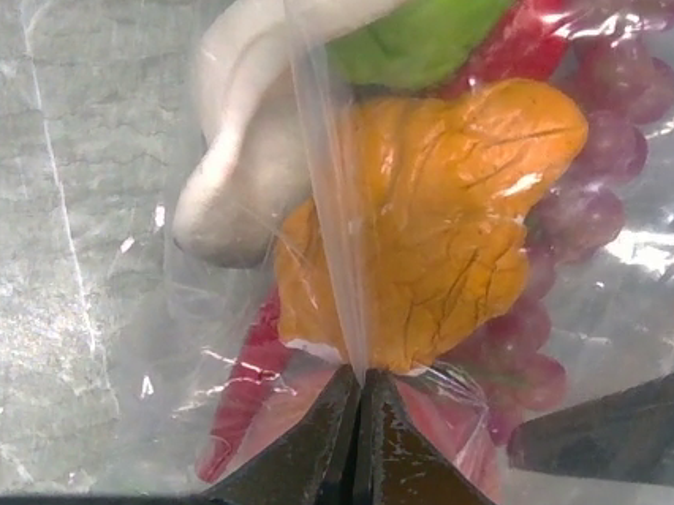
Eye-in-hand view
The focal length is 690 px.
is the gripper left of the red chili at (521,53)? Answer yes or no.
yes

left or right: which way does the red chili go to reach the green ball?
left

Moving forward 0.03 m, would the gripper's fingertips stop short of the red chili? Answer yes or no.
yes

